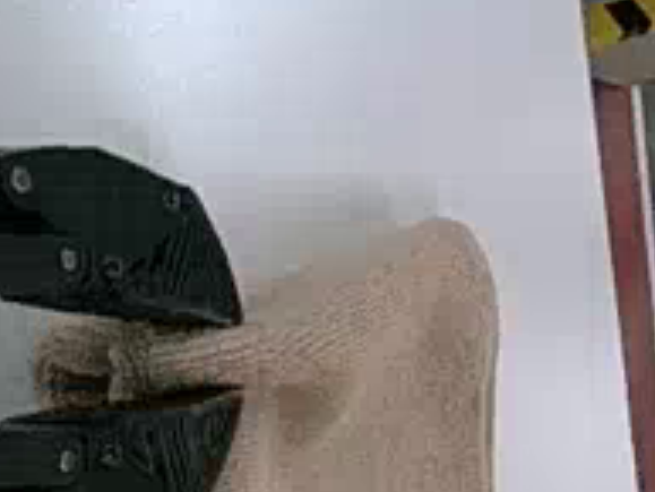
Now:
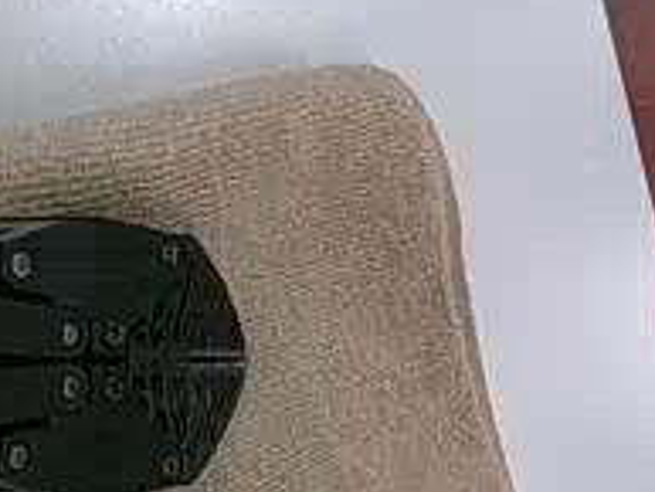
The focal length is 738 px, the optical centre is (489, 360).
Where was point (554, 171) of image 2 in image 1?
[552, 286]
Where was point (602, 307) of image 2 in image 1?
[576, 404]
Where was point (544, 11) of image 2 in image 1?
[559, 156]
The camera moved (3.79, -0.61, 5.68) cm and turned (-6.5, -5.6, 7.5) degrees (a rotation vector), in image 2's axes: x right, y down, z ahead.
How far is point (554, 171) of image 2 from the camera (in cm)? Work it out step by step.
Match in image 1: (552, 286)
Lens distortion: small
Without the rotation = (552, 286) rotated by (6.5, 5.6, -7.5) degrees = (611, 186)
Disparity in x = 611 - 554 = 57 px
Pixels from centre = 611 - 489 = 122 px
Depth = (focal length * move right - pixels from centre * move ahead) / disparity = (738 * 3.79 - 122 * 5.68) / 57 = (2797.02 - 692.96) / 57 = 2104.06 / 57 = 36.9 cm
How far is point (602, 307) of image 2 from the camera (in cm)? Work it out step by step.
Match in image 1: (576, 404)
Lens distortion: small
Without the rotation = (576, 404) rotated by (6.5, 5.6, -7.5) degrees = (650, 304)
Disparity in x = 650 - 602 = 48 px
Pixels from centre = 650 - 489 = 161 px
Depth = (focal length * move right - pixels from centre * move ahead) / disparity = (738 * 3.79 - 161 * 5.68) / 48 = (2797.02 - 914.48) / 48 = 1882.54 / 48 = 39.2 cm
